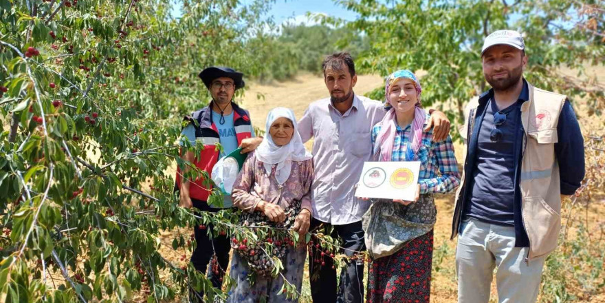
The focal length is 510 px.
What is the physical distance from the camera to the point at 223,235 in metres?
3.55

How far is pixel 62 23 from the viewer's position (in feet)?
8.83

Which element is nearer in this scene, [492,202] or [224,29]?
[492,202]

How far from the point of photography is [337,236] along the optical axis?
10.6 feet

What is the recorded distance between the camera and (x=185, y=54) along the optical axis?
6.82 m

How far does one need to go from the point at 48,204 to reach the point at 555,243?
7.46 ft

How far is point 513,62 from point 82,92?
2028 millimetres

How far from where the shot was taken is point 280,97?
81.5 ft

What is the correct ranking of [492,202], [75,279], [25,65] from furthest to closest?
[492,202] > [75,279] > [25,65]

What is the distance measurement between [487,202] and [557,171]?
1.22 ft

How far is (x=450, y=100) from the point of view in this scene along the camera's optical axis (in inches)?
310

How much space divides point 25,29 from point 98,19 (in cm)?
35

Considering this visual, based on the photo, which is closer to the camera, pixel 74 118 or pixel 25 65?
pixel 25 65

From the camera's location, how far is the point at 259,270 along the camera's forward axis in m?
3.08

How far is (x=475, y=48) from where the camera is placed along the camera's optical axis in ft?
29.1

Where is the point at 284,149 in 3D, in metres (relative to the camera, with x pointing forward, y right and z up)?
(3.09, -0.11, 0.01)

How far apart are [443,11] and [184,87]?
390 cm

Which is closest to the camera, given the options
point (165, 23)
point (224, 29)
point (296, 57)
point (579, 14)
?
point (165, 23)

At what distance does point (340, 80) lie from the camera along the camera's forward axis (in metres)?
3.12

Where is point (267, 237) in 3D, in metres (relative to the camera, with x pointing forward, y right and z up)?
(3.11, -0.21, -0.52)

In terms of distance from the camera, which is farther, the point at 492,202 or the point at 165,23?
the point at 165,23

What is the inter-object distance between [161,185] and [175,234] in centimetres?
382

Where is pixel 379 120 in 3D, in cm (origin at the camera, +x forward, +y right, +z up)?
(322, 48, 20)
